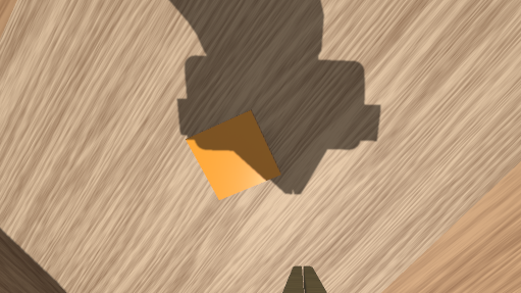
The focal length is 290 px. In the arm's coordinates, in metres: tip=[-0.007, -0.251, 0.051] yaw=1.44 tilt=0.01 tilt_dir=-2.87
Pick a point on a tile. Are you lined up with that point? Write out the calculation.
Tile: pixel (233, 155)
Spot straight below the gripper: (299, 221)
Error right in the image ~ -0.044 m
Error up in the image ~ 0.048 m
Image right, in the arm's axes = (cos(yaw), sin(yaw)) = (cos(1.44), sin(1.44)) = (0.130, 0.991)
Image up, in the arm's axes = (-sin(yaw), cos(yaw)) = (-0.991, 0.130)
Move = error right * image right + error up * image up = -0.044 * (0.130, 0.991) + 0.048 * (-0.991, 0.130) = (-0.053, -0.037) m
Goal = tip + move = (-0.007, -0.251) + (-0.053, -0.037) = (-0.060, -0.288) m
Distance to move = sqrt((-0.053)**2 + (-0.037)**2) = 0.065 m
Lined up (within 0.02 m)? 0.065 >= 0.02, so no
